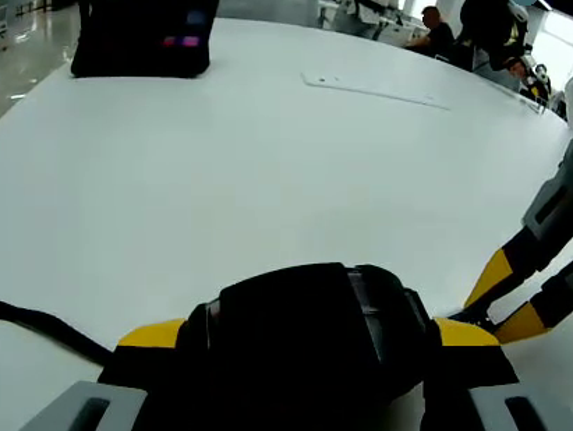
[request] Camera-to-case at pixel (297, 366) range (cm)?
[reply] In camera coordinates, the case at pixel (297, 366) has a depth of 6.7 cm.
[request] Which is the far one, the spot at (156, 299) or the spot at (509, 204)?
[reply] Depth comparison of the spot at (156, 299) and the spot at (509, 204): the farther is the spot at (509, 204).
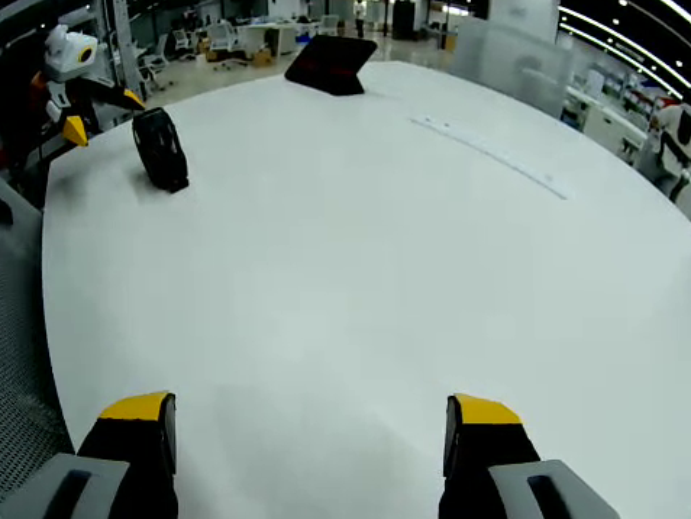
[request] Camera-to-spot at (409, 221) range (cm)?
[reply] In camera coordinates, the spot at (409, 221) has a depth of 28.2 cm.
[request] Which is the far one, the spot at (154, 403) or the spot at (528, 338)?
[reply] Depth comparison of the spot at (154, 403) and the spot at (528, 338): the farther is the spot at (528, 338).
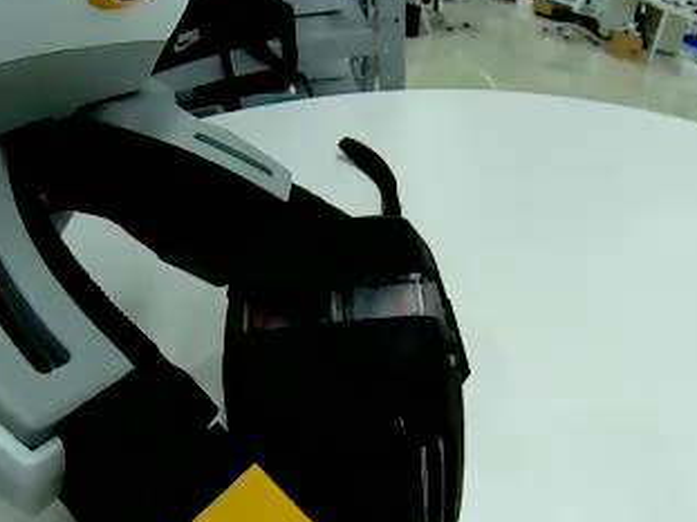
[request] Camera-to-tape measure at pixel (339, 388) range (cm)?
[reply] In camera coordinates, the tape measure at pixel (339, 388) has a depth of 7.9 cm.
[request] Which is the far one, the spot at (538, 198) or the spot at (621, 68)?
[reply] Depth comparison of the spot at (538, 198) and the spot at (621, 68): the farther is the spot at (621, 68).
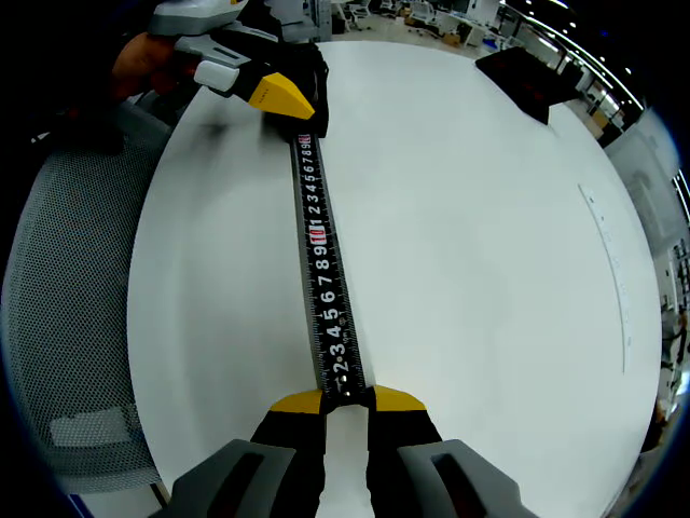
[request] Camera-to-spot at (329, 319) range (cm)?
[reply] In camera coordinates, the spot at (329, 319) has a depth of 11.6 cm.
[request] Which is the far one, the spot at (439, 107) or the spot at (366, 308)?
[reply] Depth comparison of the spot at (439, 107) and the spot at (366, 308): the farther is the spot at (439, 107).
